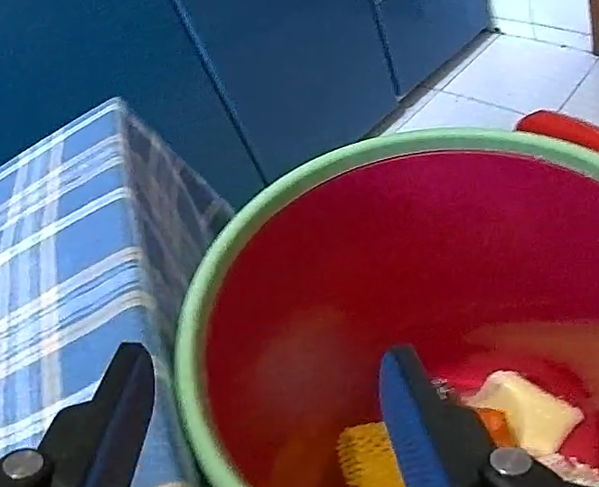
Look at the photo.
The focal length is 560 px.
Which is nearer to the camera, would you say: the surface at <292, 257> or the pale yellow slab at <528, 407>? the surface at <292, 257>
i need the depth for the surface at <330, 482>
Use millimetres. approximately 380mm
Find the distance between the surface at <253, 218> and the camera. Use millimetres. approximately 302mm
